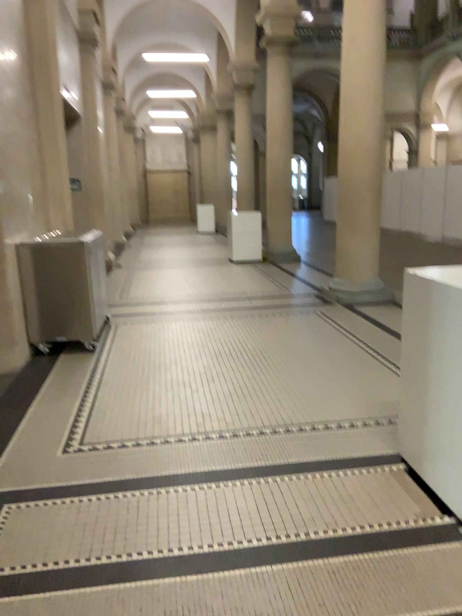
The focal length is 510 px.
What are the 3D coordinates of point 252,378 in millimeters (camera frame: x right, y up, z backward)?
(156, -540, -3883)

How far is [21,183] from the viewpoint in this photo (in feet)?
14.5

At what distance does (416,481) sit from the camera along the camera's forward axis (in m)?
2.47

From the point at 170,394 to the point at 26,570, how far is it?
1.73 meters

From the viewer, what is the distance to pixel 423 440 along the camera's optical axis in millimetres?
2393

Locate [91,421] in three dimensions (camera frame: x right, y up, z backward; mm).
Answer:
(-877, -717, -3211)

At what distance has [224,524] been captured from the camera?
7.19 ft

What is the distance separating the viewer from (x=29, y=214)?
457cm

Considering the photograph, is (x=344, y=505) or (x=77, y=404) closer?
(x=344, y=505)

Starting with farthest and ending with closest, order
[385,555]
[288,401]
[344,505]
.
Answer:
[288,401], [344,505], [385,555]

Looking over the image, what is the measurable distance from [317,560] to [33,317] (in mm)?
3314

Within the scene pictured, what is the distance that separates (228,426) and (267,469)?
53 cm

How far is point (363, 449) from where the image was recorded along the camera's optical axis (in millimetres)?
2750

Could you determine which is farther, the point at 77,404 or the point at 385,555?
the point at 77,404

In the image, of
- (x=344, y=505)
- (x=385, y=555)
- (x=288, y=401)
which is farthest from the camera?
(x=288, y=401)

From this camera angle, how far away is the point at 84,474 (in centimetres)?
261

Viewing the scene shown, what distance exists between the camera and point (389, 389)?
141 inches

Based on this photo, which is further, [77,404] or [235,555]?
[77,404]

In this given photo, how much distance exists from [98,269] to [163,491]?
2673 millimetres

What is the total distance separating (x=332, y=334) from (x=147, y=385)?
197cm

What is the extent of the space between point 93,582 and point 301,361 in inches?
104

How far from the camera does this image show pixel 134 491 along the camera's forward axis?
2.45 m

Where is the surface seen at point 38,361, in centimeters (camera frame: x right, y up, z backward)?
(-167, -47, -443)
